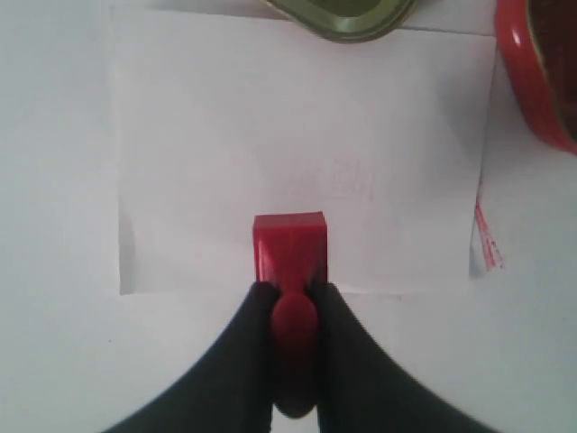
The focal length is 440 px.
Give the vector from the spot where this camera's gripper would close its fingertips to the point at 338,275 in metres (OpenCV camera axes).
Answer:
(0.020, 0.001, 0.063)

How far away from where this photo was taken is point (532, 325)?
0.639ft

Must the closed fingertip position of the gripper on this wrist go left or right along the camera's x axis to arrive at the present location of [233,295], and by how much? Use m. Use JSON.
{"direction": "left", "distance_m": 0.024}

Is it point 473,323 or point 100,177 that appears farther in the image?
point 473,323

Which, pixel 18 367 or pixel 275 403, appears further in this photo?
pixel 18 367

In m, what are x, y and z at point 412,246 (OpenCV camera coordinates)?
(0.052, 0.021, 0.184)

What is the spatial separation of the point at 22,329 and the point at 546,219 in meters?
0.217

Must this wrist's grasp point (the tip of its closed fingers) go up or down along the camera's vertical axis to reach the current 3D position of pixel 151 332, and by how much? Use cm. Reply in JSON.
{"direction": "down", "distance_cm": 2.3}

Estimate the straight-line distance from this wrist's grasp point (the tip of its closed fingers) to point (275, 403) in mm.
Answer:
24

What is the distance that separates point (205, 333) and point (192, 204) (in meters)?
0.054

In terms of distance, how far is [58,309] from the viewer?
176 millimetres

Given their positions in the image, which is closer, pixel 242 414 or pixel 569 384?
pixel 242 414

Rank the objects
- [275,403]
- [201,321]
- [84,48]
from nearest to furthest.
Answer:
[275,403] < [84,48] < [201,321]

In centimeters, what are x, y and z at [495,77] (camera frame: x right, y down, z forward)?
(8.2, -4.7, 17.5)

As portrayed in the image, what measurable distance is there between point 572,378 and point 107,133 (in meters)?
0.224

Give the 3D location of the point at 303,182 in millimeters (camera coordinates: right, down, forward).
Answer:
(6, -5, 175)

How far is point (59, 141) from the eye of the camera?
0.543ft

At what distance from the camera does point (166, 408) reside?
0.065 meters

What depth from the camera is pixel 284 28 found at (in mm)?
165

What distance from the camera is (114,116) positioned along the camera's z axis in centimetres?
16.6

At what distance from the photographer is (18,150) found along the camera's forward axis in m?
0.165

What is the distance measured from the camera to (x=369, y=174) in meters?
0.177

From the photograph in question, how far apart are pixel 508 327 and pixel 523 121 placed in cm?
8.8

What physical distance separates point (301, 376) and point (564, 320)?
0.155 meters

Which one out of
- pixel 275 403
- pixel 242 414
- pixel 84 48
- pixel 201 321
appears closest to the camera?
pixel 242 414

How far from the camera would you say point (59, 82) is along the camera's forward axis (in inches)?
6.38

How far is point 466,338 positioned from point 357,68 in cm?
12.3
